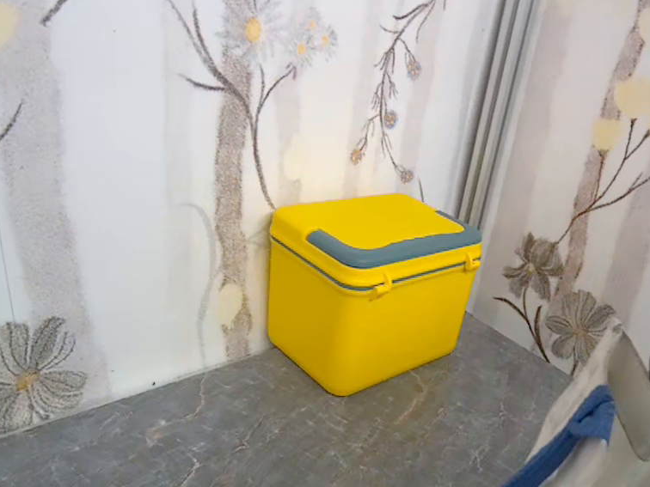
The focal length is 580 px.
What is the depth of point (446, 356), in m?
0.661
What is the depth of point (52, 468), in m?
0.426
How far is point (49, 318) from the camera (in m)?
0.470
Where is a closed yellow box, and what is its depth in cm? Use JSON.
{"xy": [368, 295], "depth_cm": 51.8}
